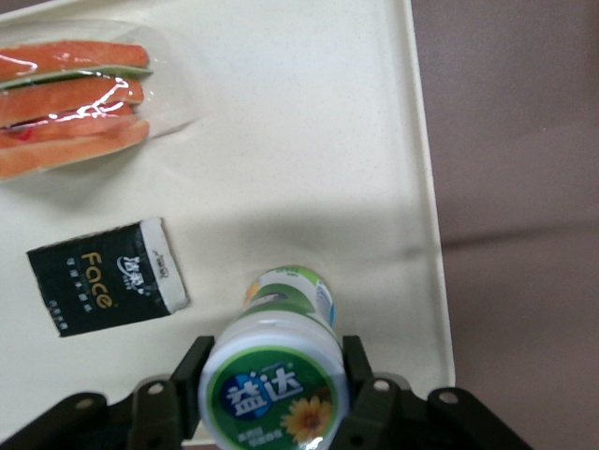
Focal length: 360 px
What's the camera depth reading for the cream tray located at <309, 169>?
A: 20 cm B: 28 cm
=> A
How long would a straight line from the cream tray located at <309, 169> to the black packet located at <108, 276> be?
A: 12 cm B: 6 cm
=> A
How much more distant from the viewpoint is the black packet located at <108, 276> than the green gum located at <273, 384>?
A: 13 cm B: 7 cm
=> B
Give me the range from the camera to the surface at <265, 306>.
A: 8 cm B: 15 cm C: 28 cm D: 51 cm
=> B
